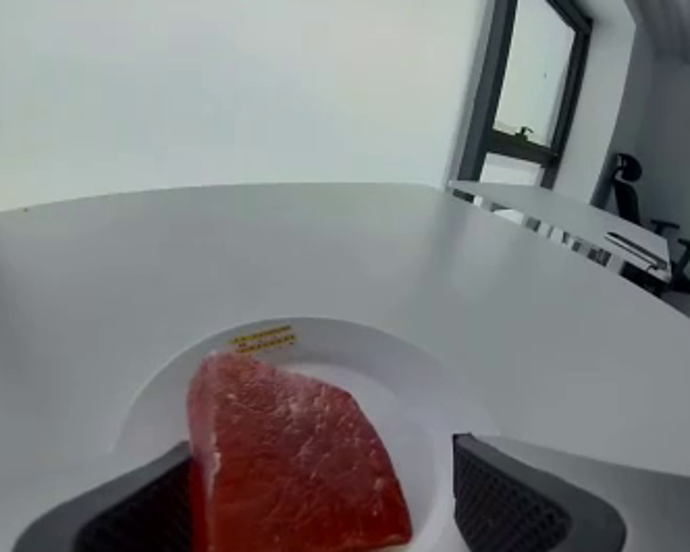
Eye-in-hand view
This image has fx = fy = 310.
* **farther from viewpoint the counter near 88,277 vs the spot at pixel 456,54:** The spot at pixel 456,54
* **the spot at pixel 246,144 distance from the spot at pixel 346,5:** 19.3 inches
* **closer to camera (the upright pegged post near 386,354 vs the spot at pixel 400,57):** Not visible
